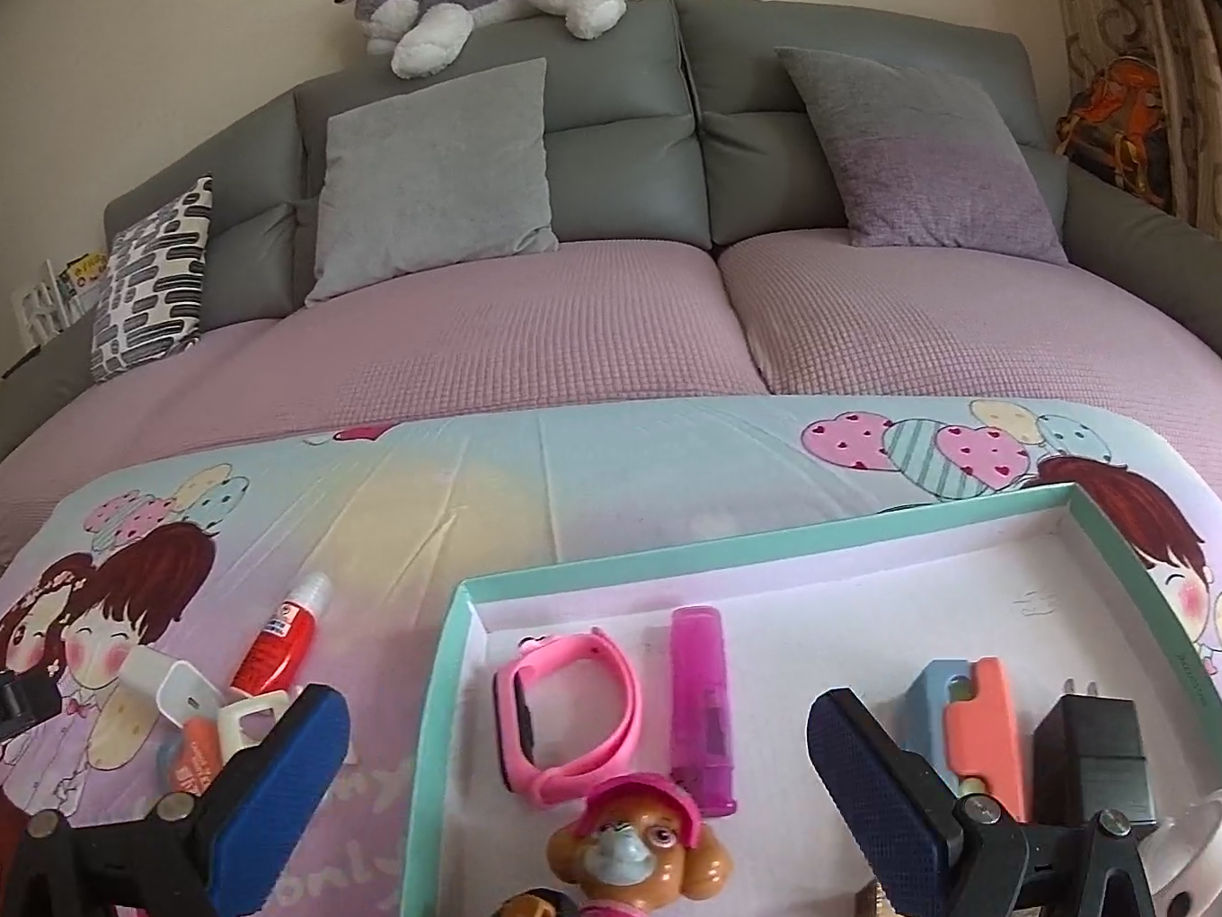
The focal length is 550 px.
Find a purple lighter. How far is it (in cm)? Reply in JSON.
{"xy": [703, 703], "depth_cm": 17.3}
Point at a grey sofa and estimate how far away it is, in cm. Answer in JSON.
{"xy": [654, 119], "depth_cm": 74.6}
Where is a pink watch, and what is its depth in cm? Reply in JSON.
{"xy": [564, 703], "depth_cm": 19.2}
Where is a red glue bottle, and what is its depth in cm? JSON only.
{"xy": [277, 645], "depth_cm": 21.9}
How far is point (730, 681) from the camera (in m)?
0.186
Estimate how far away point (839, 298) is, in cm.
45.6
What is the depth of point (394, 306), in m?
0.619
